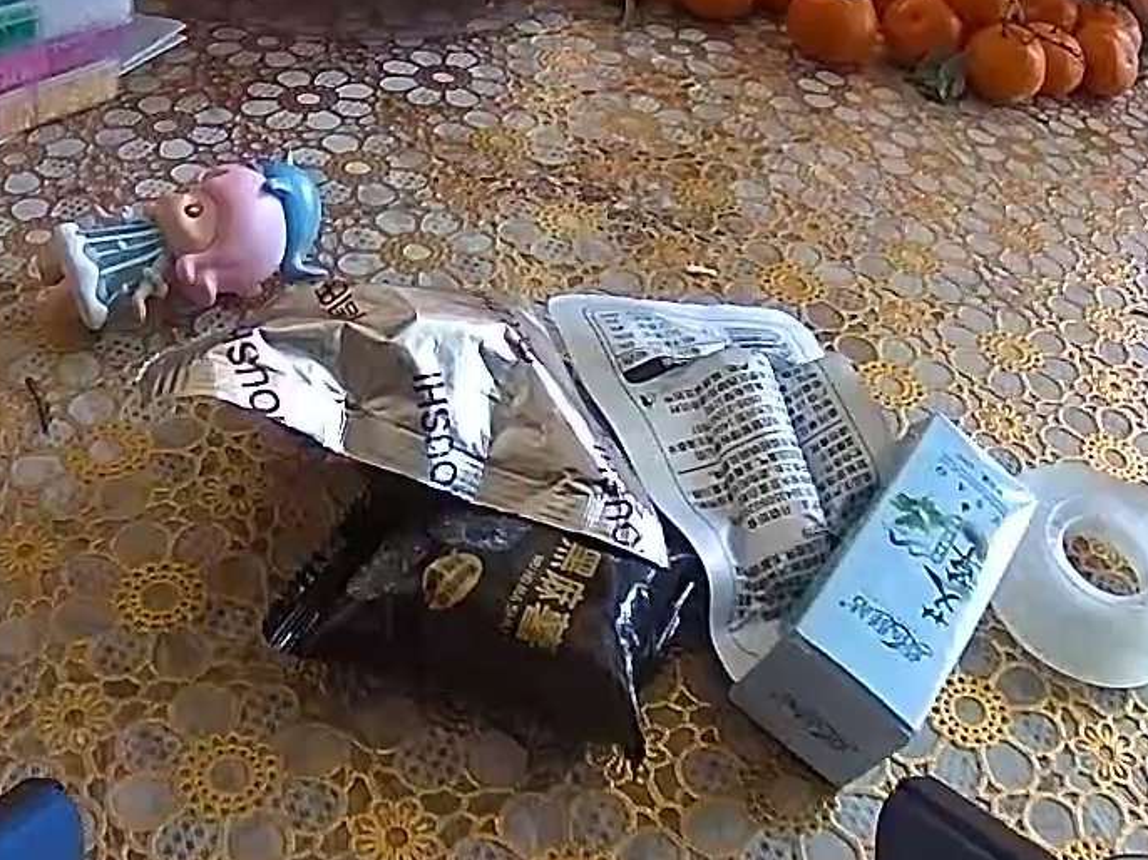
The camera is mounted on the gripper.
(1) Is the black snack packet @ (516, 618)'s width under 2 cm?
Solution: No
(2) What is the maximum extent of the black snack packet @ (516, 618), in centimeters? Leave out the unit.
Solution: 6.8
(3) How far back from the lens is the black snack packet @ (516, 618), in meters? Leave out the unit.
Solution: 0.217
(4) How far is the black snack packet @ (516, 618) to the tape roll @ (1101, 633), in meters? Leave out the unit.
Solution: 0.137
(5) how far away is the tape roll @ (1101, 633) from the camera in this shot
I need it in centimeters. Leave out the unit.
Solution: 25.3
